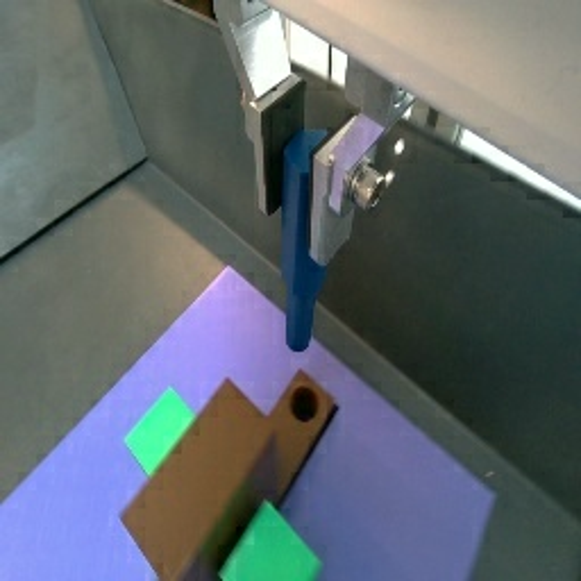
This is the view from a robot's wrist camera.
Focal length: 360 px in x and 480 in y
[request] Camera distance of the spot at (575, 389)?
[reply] ~9.2 inches
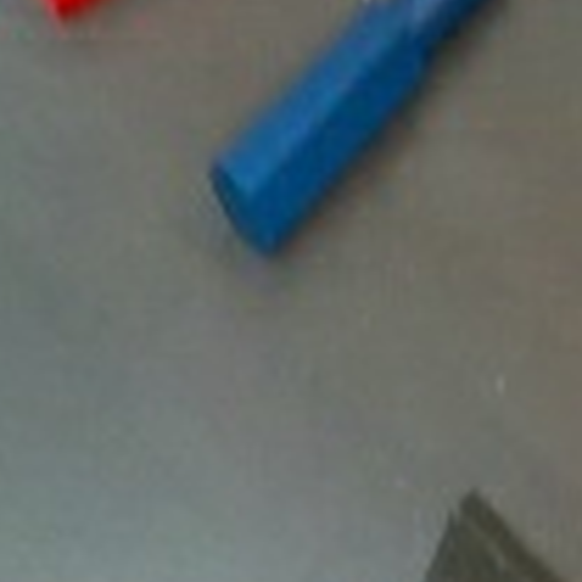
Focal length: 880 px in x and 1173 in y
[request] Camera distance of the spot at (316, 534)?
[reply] ~7.5 inches
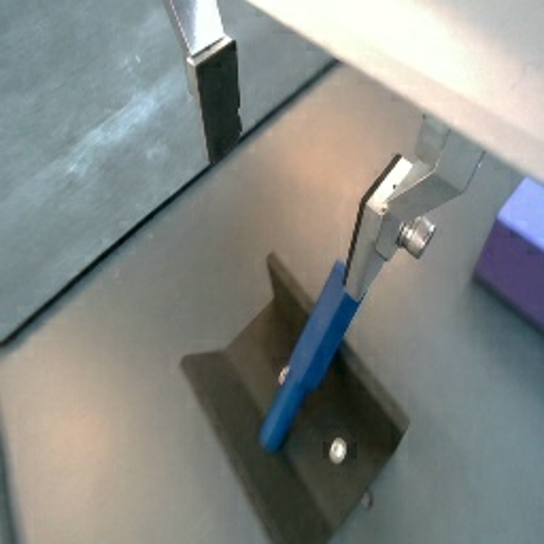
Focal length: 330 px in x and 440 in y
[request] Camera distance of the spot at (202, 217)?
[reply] ~13.1 inches
